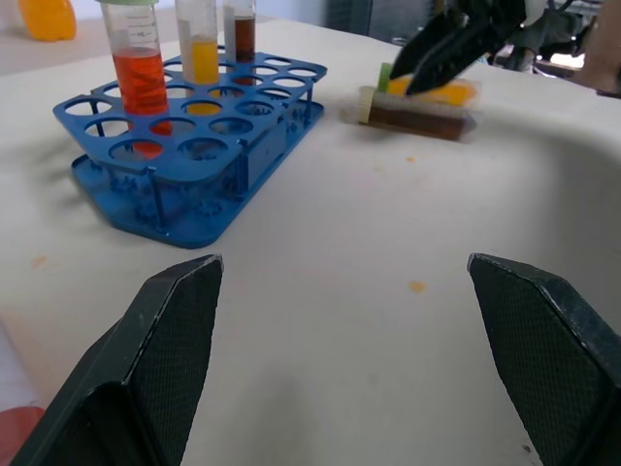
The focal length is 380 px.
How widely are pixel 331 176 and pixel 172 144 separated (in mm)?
120

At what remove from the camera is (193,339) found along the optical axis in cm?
8.1

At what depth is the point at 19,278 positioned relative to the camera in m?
0.186

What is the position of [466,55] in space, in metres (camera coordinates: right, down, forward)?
(0.119, -0.136, 0.292)

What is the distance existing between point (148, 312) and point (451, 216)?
0.232 metres

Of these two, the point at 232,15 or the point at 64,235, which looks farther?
the point at 232,15

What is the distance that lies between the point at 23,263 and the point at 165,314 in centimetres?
17.5

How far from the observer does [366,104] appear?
0.360 metres

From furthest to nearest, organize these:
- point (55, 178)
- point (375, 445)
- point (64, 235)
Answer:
point (55, 178) → point (64, 235) → point (375, 445)

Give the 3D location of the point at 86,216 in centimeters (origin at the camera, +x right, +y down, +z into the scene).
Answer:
(-13.6, -1.1, 23.0)

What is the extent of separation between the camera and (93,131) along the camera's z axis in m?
0.262

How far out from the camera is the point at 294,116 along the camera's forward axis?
341mm

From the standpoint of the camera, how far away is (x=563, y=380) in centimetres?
6.5

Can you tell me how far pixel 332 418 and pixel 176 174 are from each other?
0.136 meters

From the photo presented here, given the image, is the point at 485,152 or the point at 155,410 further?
the point at 485,152

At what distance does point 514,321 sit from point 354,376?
9.1cm

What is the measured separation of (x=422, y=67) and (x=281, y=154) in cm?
13.0

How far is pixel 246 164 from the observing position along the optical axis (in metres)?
0.237

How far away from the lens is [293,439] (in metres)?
0.136

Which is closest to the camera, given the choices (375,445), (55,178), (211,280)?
(211,280)

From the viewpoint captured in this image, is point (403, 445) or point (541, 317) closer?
point (541, 317)

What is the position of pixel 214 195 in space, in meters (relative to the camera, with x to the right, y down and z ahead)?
(-0.063, -0.025, 0.252)

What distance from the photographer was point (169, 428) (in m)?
0.067
